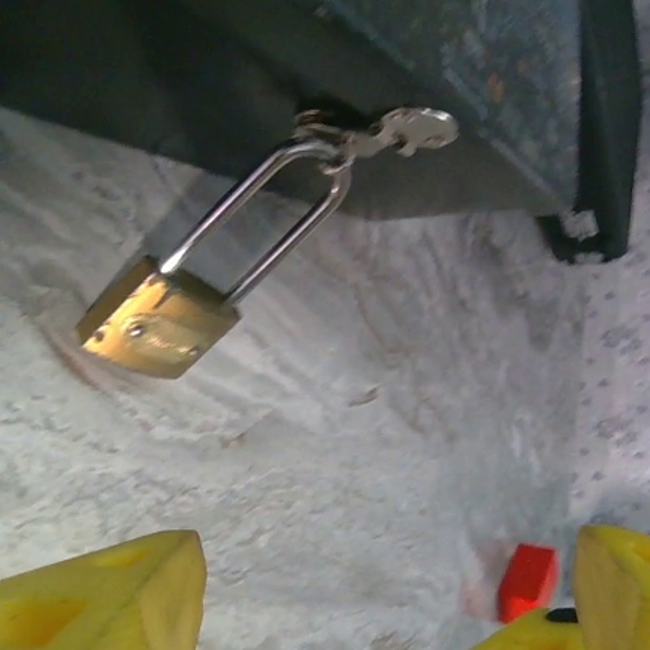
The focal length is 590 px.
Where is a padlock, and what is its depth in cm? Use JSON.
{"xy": [157, 321], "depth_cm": 13.7}
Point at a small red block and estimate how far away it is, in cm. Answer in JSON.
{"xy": [528, 584], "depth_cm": 43.1}
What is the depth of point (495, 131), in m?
0.14
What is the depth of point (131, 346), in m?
0.14
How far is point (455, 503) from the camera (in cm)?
35.1
